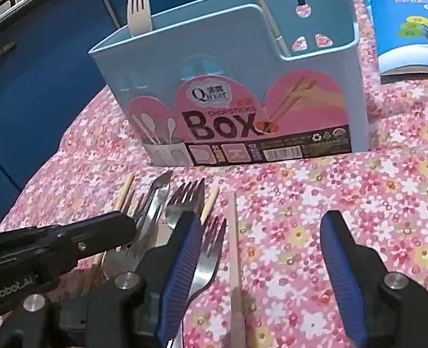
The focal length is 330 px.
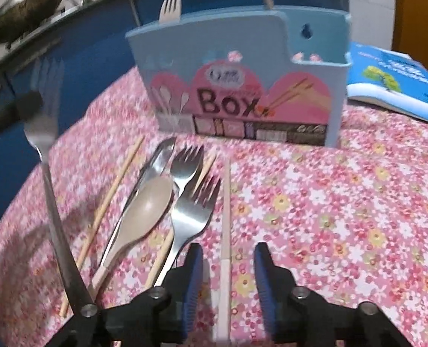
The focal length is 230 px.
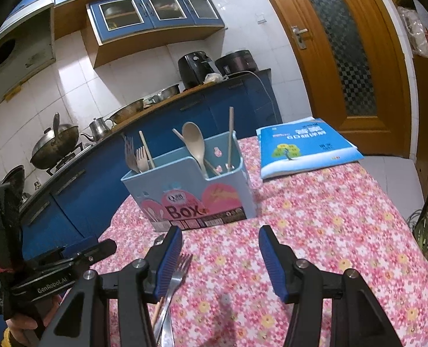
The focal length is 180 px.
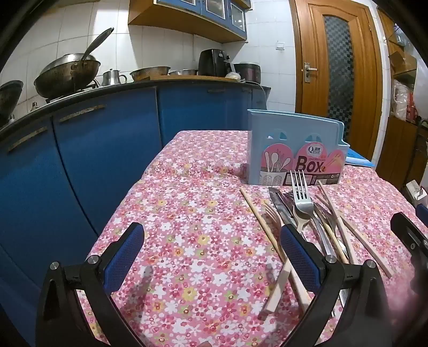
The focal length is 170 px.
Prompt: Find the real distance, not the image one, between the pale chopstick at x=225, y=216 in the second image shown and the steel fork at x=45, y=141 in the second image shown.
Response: 5.2in

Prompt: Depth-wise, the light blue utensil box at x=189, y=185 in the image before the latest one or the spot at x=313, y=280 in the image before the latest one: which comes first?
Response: the spot at x=313, y=280 in the image before the latest one

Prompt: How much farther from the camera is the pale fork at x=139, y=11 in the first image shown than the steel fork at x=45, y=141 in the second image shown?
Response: 5.1in

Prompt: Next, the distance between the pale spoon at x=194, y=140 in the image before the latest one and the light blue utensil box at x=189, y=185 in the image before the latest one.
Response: 2.8in

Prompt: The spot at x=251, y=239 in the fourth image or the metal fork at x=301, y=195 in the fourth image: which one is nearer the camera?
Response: the spot at x=251, y=239 in the fourth image

